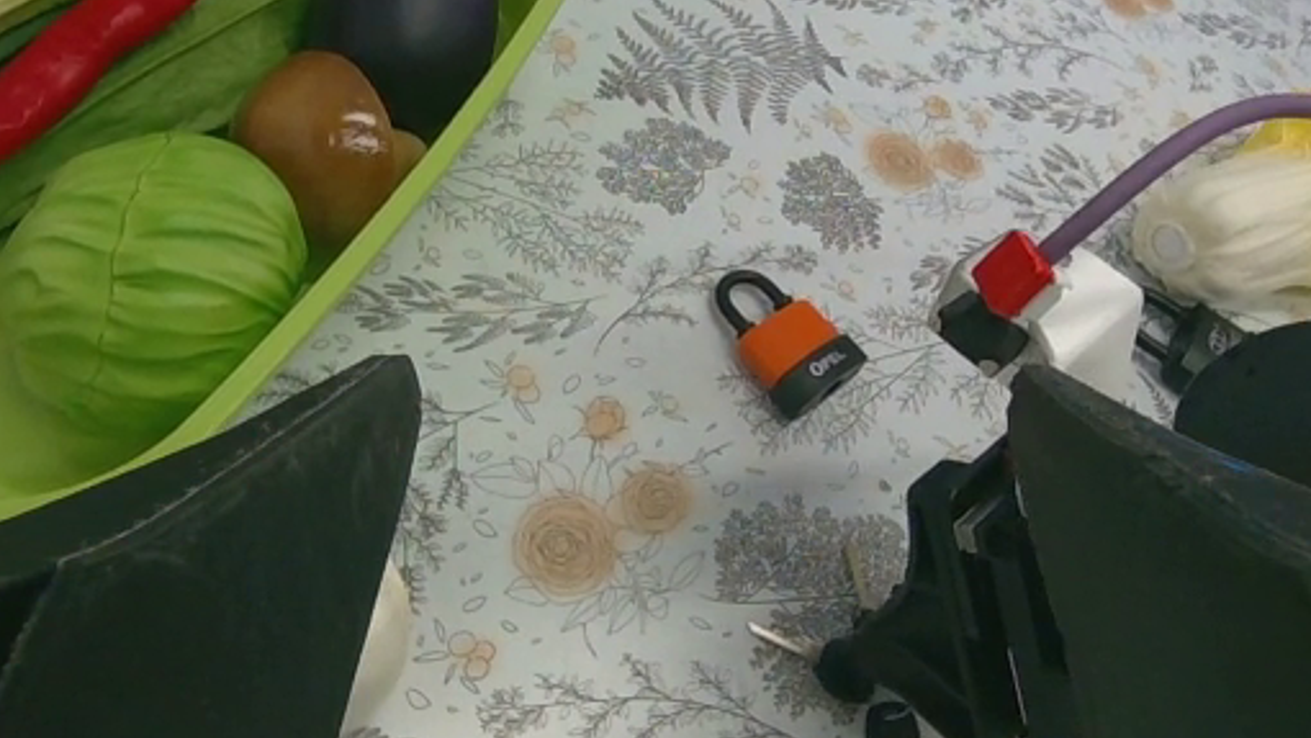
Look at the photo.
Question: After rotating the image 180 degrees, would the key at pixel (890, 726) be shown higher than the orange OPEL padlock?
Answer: yes

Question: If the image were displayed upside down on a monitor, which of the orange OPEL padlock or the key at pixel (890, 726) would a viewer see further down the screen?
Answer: the orange OPEL padlock

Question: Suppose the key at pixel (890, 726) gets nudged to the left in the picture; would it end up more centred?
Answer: yes

